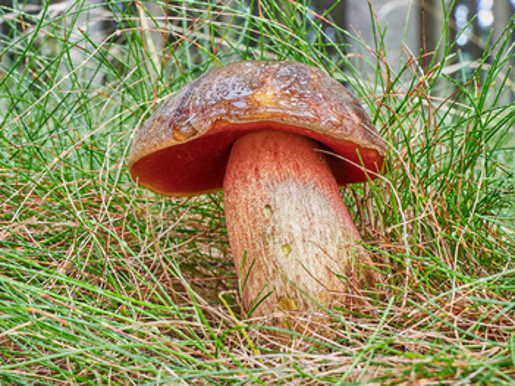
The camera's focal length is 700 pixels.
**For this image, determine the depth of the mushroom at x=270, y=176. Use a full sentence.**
The range from the camera to the mushroom at x=270, y=176 is 12.9 in.

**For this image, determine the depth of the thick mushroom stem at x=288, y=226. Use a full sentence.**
The range from the camera to the thick mushroom stem at x=288, y=226 is 12.6 in.

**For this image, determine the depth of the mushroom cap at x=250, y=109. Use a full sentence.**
The range from the camera to the mushroom cap at x=250, y=109 is 11.5 in.

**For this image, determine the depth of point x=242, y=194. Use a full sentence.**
The range from the camera to point x=242, y=194 is 13.1 in.

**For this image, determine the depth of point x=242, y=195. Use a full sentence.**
The range from the camera to point x=242, y=195 is 13.1 in.

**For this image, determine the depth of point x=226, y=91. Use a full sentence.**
The range from the camera to point x=226, y=91 is 11.7 in.

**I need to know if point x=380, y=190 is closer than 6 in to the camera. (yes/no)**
no

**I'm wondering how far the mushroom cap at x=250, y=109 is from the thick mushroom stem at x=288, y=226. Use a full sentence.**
A string stretched from the thick mushroom stem at x=288, y=226 to the mushroom cap at x=250, y=109 would measure 2.4 in.

